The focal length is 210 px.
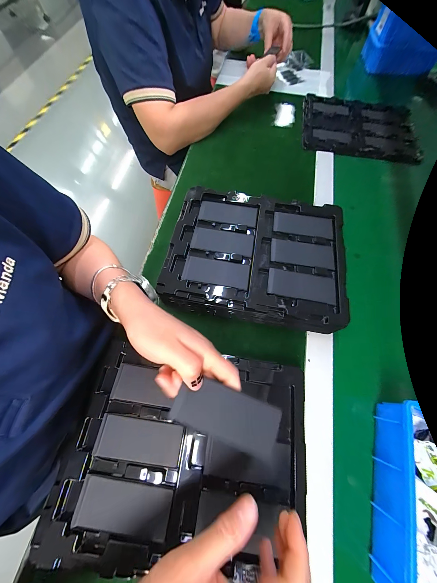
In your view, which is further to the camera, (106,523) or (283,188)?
(283,188)

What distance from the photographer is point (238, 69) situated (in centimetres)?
70.3

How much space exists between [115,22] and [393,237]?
26.13 inches

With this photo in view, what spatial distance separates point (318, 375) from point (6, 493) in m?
0.35

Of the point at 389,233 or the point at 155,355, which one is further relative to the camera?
the point at 389,233

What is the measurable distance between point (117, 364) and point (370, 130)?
77.3cm

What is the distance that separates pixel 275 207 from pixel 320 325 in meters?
0.21

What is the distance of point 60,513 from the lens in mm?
220

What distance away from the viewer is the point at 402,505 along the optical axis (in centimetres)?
22.2

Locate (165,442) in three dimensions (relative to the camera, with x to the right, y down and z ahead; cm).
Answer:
(-6.3, 17.9, 25.3)

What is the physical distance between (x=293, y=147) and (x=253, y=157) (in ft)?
0.33

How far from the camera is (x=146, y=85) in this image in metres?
0.43

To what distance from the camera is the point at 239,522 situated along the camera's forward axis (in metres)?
0.16

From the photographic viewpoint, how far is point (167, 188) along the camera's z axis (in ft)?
2.66

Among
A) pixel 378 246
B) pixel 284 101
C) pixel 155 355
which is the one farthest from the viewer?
pixel 284 101

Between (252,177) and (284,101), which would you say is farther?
(284,101)

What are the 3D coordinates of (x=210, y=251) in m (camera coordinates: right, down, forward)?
(-0.012, -0.064, 0.339)

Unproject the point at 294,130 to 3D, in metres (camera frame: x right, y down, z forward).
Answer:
(0.187, -0.395, 0.521)

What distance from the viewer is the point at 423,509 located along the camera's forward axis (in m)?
0.24

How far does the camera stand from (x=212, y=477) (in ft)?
0.79

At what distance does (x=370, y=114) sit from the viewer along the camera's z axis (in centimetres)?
55.4

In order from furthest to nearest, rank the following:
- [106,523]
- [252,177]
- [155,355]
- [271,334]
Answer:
[252,177], [271,334], [106,523], [155,355]

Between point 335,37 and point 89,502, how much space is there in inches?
55.53
